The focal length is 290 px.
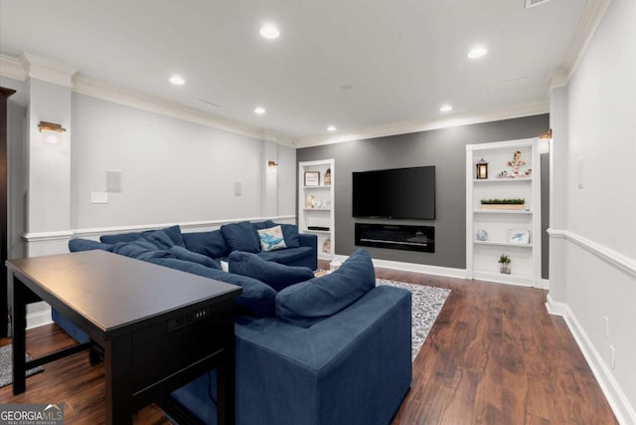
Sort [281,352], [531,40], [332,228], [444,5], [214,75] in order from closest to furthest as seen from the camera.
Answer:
1. [281,352]
2. [444,5]
3. [531,40]
4. [214,75]
5. [332,228]

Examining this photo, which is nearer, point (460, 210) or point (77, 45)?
point (77, 45)

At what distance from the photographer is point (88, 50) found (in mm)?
2803

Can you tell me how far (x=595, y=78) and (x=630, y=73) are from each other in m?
0.78

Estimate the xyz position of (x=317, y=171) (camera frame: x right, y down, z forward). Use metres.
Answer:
(-0.01, -0.92, 6.64)

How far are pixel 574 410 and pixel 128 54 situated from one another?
453 centimetres

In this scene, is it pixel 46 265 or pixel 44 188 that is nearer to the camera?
pixel 46 265

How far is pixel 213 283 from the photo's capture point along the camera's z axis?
1357mm

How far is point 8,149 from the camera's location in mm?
3035

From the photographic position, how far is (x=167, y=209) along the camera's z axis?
4301 mm

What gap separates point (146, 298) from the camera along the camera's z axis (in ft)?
3.78

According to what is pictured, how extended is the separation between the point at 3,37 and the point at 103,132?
118cm

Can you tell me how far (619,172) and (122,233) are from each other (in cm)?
479

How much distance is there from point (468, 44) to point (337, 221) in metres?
3.99

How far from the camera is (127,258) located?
6.42 feet

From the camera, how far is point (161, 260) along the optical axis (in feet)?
6.24

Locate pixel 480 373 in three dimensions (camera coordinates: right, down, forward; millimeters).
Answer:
(1200, 1189, 2164)

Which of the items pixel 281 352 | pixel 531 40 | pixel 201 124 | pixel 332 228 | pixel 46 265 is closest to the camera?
pixel 281 352

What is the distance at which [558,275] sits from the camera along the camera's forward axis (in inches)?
129

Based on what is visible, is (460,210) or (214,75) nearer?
(214,75)

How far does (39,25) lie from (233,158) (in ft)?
9.84

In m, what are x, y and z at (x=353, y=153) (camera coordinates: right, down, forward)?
(0.71, -1.18, 5.91)

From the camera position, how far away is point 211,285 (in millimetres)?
1324
